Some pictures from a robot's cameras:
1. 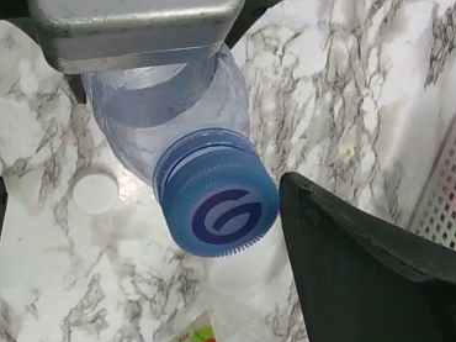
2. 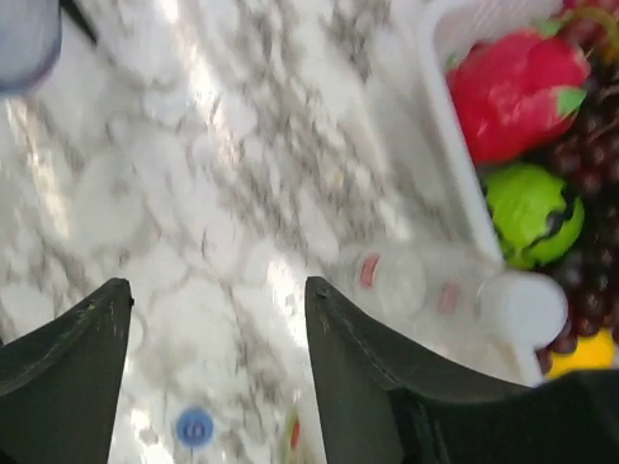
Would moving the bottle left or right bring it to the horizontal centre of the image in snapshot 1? right
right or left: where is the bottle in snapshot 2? right
